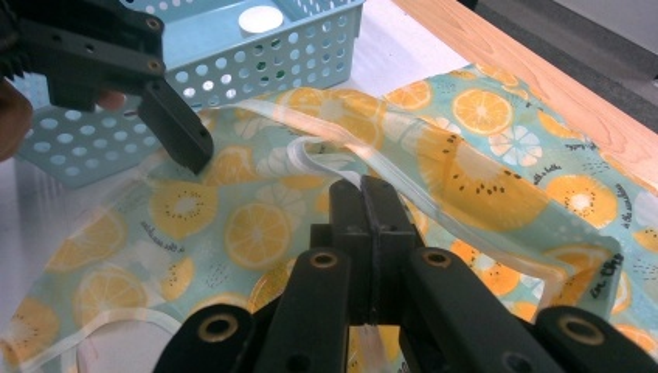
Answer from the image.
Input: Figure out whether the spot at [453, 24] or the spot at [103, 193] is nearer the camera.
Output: the spot at [103, 193]
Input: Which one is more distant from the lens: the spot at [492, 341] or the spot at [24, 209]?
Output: the spot at [24, 209]
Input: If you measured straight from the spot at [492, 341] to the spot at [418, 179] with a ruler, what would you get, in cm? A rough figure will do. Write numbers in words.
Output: ten centimetres
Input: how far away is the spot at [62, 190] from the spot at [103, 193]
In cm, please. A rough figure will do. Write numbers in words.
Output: three centimetres
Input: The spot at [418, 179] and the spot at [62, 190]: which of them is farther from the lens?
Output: the spot at [62, 190]
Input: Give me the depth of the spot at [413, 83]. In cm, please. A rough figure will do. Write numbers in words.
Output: thirty-two centimetres
